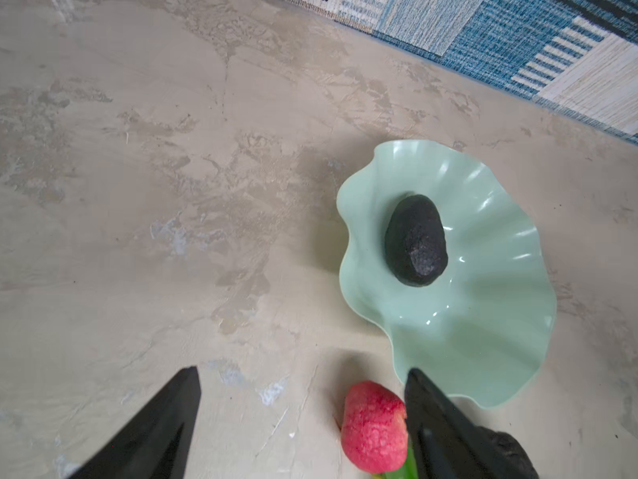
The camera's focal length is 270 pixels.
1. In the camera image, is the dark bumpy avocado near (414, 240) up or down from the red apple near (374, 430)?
up
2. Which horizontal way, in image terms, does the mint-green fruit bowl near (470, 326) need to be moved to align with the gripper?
left
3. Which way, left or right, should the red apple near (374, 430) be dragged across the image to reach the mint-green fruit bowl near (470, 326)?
right
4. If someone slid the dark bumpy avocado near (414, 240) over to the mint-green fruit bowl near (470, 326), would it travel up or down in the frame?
down
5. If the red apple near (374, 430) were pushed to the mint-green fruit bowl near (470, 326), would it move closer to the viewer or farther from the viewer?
farther
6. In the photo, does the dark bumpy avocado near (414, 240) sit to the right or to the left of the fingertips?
right
